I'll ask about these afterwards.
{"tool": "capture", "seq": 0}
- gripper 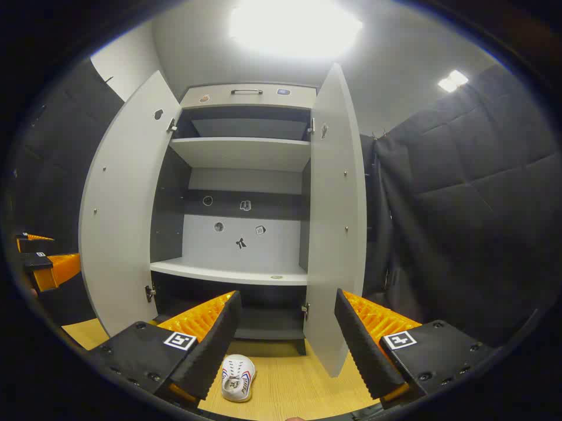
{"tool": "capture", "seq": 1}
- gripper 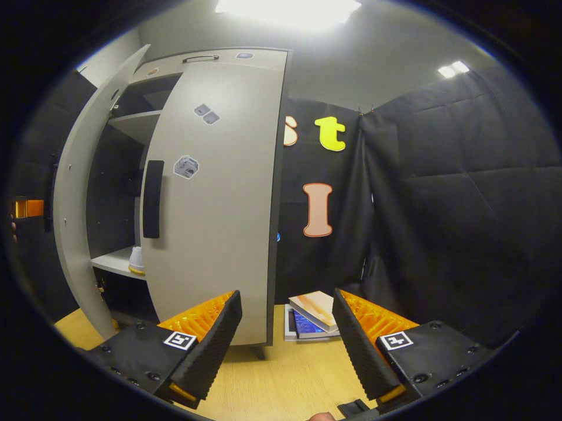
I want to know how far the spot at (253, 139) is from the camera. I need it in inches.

Roughly 12.9 inches.

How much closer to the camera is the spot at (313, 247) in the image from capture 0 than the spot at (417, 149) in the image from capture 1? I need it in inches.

7.7 inches.

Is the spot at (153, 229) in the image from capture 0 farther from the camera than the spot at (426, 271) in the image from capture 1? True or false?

False.

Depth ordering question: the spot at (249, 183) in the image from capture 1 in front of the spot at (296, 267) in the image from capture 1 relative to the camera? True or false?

True.

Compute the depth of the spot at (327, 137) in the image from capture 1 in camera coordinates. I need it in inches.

Roughly 39.7 inches.

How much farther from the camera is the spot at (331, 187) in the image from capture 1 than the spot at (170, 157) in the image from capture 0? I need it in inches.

18.5 inches.

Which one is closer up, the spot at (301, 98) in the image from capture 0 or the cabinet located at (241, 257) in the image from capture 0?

The spot at (301, 98) in the image from capture 0.

